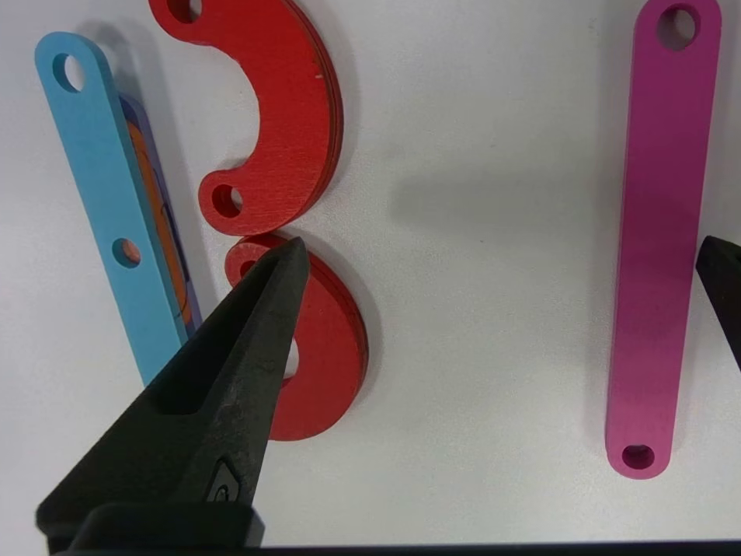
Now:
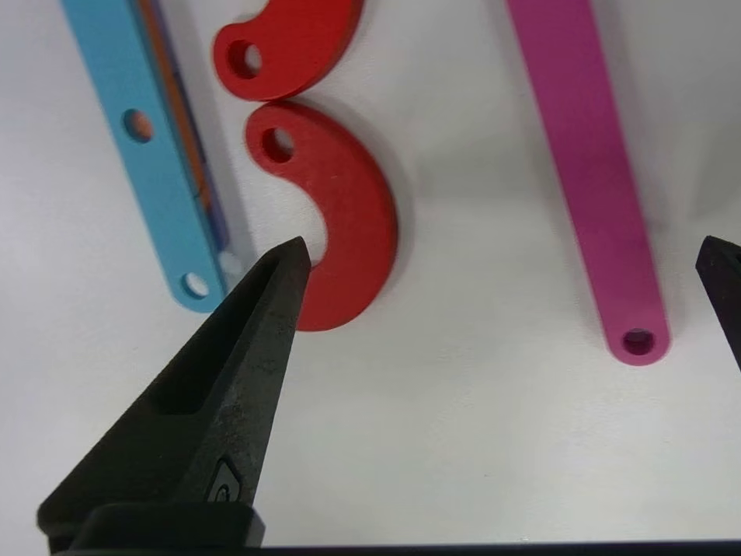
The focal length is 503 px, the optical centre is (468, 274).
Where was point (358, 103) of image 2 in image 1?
[332, 238]
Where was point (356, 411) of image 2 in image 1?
[326, 516]
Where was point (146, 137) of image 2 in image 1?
[134, 261]
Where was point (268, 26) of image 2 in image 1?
[251, 171]
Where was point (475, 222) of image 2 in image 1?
[440, 347]
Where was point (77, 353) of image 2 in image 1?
[52, 449]
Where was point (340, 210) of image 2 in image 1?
[313, 334]
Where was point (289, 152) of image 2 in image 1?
hidden
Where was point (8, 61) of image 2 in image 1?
[12, 185]
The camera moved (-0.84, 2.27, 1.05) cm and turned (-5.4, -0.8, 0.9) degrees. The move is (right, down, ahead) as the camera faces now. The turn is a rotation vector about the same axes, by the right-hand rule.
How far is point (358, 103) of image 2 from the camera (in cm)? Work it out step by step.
In image 1: (332, 238)
Lens distortion: small
With the camera's turn undone = (332, 238) rotated by (5.4, 0.8, -0.9) degrees = (337, 192)
Parallax in y = 192 − 103 = 89 px
Pixels from centre = 192 − 274 = -82 px
Depth = (focal length × move down − pixels from centre × move ahead) / parallax = (503 × 2.27 − (-82) × 1.05) / 89 = (1141.81 − (-86.1)) / 89 = 1227.91 / 89 = 13.8 cm
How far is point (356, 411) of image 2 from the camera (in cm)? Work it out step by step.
In image 1: (326, 516)
Lens distortion: small
With the camera's turn undone = (326, 516) rotated by (5.4, 0.8, -0.9) degrees = (342, 461)
Parallax in y = 461 − 411 = 50 px
Pixels from centre = 461 − 274 = 187 px
Depth = (focal length × move down − pixels from centre × move ahead) / parallax = (503 × 2.27 − 187 × 1.05) / 50 = (1141.81 − 196.35) / 50 = 945.46 / 50 = 18.9 cm
